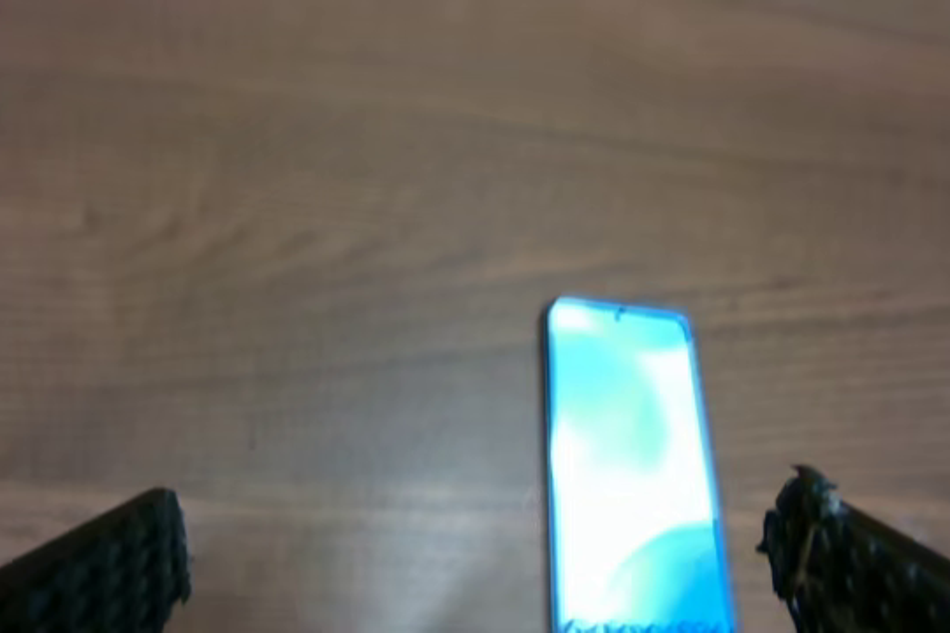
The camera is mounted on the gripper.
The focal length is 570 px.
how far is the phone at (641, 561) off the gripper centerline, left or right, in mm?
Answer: 72 right
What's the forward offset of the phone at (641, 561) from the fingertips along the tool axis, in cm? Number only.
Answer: 9.3
